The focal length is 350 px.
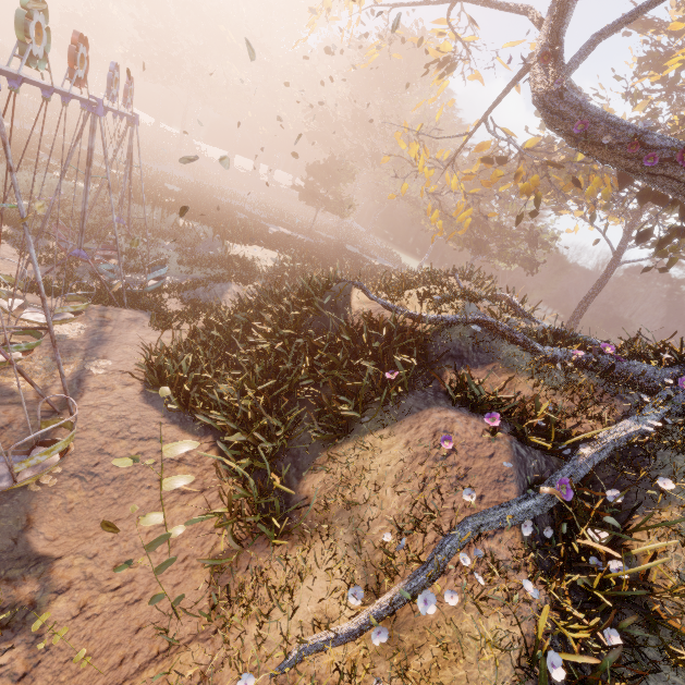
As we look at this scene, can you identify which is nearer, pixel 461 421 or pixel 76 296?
pixel 461 421

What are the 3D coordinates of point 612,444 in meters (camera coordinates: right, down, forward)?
(5.45, 2.06, 6.99)

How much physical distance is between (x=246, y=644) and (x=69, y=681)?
2.46 m

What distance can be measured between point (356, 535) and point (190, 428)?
5.10m

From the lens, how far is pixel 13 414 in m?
7.24

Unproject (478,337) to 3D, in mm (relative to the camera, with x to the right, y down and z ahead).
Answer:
(3809, -152, 9733)

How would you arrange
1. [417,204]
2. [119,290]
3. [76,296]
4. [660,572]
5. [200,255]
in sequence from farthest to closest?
1. [417,204]
2. [200,255]
3. [119,290]
4. [76,296]
5. [660,572]

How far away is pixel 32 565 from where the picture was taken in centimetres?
544

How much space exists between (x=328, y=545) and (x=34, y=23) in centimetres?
1022

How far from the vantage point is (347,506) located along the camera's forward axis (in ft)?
21.7

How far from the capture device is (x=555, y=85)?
9029 mm

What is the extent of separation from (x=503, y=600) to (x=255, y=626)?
3364 millimetres

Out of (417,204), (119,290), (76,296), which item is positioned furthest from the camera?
(417,204)

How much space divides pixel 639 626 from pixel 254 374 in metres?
8.72

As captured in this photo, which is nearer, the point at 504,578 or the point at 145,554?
the point at 504,578

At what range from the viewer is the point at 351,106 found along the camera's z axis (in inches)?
2118

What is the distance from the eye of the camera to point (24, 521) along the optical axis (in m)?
6.06

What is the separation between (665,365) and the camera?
30.1 feet

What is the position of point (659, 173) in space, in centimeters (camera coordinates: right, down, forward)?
(749, -399, 822)

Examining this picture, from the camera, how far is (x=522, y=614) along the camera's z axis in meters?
4.69

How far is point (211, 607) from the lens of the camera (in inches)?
196

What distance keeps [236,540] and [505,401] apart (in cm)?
612

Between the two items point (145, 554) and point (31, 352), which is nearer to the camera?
point (145, 554)
